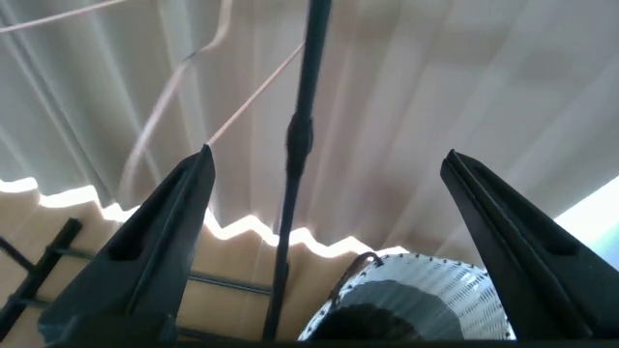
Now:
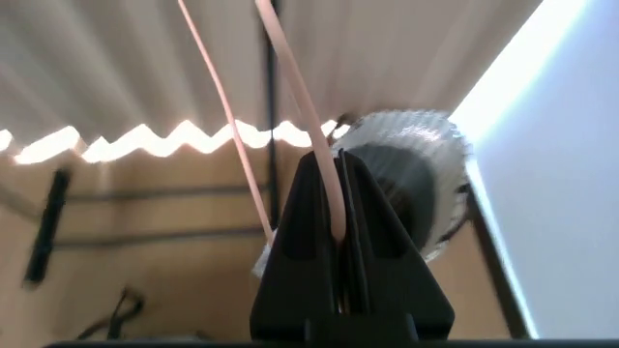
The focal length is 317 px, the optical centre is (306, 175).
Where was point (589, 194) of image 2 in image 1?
out of view
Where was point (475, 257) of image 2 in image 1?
out of view
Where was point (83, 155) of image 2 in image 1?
[101, 212]
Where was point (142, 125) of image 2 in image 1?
hidden
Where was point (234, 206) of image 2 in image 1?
[231, 304]
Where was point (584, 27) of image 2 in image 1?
out of view
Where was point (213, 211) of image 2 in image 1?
[207, 304]
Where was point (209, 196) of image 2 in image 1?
[208, 286]
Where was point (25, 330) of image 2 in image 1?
out of view
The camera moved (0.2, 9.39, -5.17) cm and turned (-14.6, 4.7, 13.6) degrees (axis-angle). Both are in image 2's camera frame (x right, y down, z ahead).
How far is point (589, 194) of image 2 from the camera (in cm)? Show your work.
Same point in image 1: out of view, so can't triangulate
Depth ≈ 74.5 cm
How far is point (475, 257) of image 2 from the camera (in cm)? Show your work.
Same point in image 1: out of view, so can't triangulate
Depth ≈ 108.5 cm
